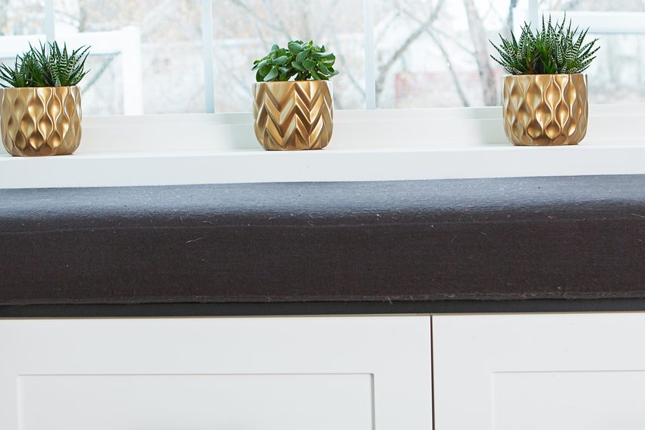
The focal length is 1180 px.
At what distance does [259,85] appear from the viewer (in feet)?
7.35

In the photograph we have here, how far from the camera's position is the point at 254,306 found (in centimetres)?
167

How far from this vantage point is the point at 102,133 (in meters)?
2.36

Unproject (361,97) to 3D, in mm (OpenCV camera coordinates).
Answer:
(77, -238, 2379)

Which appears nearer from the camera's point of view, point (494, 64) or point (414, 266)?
point (414, 266)

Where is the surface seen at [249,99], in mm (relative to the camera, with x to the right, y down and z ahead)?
(-150, -235, 2383)

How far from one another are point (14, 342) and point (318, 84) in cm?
81

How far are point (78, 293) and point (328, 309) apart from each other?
0.35 metres

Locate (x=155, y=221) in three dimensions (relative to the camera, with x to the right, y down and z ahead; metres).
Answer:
(-0.24, 0.01, 1.66)

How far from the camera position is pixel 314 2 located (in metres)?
2.38

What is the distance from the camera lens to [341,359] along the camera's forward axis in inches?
66.0

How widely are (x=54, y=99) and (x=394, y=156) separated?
25.9 inches

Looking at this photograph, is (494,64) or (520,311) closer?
(520,311)

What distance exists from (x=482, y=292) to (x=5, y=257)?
2.21 feet

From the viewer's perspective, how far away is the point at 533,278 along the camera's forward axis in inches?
64.5

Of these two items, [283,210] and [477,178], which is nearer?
[283,210]

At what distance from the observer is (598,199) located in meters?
1.70

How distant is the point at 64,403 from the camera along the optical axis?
5.56 feet

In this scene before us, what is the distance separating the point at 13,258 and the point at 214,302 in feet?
0.96

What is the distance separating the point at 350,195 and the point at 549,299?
34 cm

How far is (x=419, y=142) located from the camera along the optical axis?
92.1 inches
